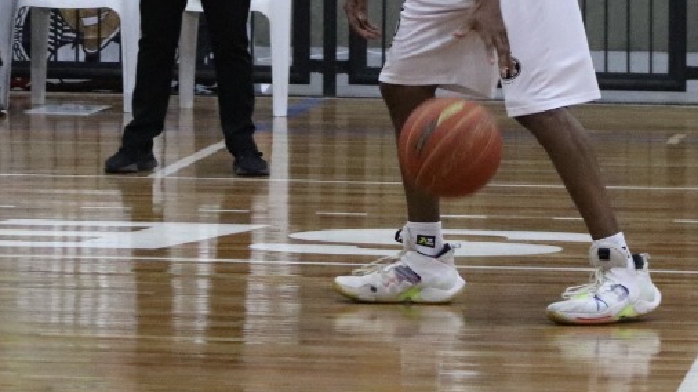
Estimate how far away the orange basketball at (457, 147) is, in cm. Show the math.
Endpoints: (397, 147), (503, 147)
Actual size: about 28.9 cm
Size in pixels = 503 - 397 = 106 px
Focal length: about 2530 px
Distance = focal length * actual size / size in pixels = 2530 * 28.9 / 106 = 689.8 cm
